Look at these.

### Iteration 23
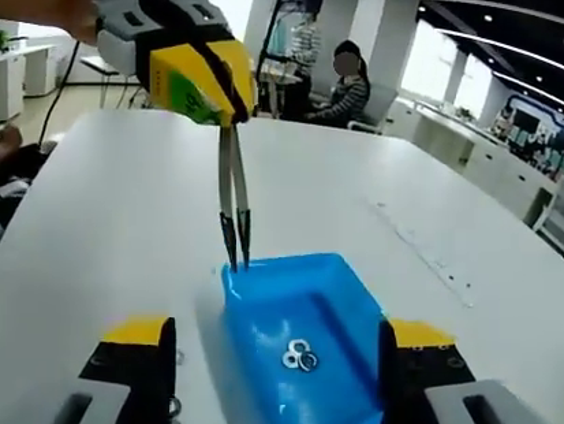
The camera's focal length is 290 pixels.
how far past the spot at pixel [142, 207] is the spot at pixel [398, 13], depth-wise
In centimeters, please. 293.8 centimeters.
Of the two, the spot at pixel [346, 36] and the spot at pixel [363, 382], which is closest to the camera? The spot at pixel [363, 382].
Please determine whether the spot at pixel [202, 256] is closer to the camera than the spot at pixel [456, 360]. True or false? False.

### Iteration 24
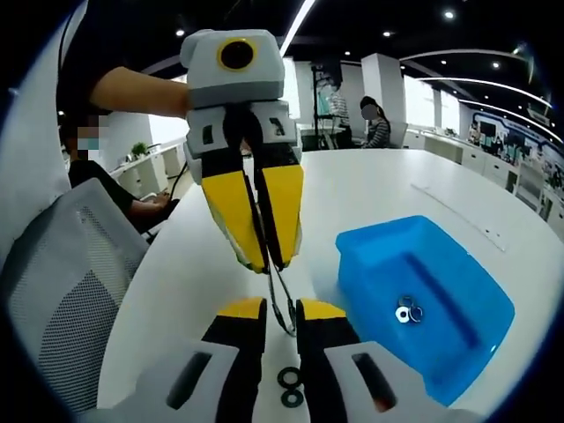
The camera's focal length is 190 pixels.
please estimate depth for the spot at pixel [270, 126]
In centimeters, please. 11.4 centimeters.
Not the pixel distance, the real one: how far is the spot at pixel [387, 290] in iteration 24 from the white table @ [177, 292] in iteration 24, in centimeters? 22.4 centimeters.
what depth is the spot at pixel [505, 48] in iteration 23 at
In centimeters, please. 363.8 centimeters.
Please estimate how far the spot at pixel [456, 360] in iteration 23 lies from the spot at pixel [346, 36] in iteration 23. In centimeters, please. 512.7 centimeters.
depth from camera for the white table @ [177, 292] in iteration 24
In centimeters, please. 17.3 centimeters.
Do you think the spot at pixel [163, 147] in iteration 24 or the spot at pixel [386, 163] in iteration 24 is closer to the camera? The spot at pixel [386, 163] in iteration 24.
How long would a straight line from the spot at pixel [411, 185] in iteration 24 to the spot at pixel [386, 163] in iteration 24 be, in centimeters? 20.8 centimeters.
